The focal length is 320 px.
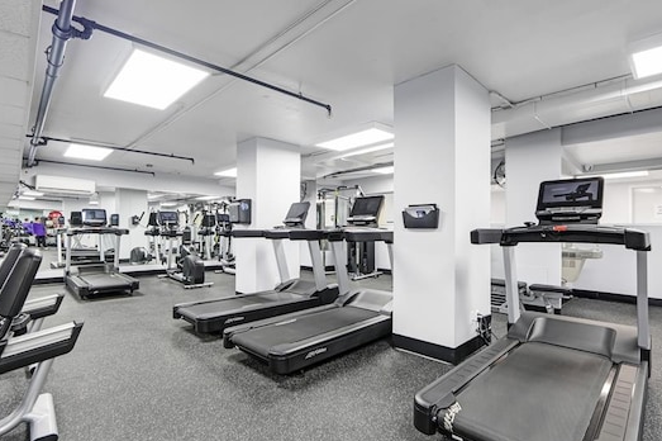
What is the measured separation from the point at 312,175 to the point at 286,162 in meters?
3.02

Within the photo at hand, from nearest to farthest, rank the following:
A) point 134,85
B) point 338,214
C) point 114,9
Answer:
point 114,9
point 134,85
point 338,214

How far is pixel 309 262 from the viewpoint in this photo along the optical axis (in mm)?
9521

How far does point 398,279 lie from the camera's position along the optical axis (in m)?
3.39

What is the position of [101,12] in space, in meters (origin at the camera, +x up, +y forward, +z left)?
(1.52, 2.40, 1.68)

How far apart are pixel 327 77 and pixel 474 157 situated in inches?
68.0

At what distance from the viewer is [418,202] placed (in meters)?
3.26

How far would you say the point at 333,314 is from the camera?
3.70m

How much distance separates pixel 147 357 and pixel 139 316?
1.72 metres

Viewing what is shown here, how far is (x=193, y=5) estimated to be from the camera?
2.36 m

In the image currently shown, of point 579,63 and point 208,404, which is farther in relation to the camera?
point 579,63

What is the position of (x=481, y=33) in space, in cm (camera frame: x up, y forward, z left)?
(150, 268, -121)

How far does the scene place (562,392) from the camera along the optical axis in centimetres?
192

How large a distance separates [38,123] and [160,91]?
7.85 ft

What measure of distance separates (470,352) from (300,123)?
147 inches

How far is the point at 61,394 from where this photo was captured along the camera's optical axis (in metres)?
2.30

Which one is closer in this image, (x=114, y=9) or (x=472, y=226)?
(x=114, y=9)

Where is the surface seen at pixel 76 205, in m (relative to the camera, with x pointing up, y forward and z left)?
(0.60, 13.82, 10.95)

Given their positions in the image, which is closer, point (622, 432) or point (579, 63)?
point (622, 432)

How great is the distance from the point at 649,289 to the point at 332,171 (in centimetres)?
652

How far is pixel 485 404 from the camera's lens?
1774mm

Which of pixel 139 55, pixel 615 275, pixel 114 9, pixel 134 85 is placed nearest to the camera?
pixel 114 9

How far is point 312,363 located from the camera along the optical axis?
106 inches
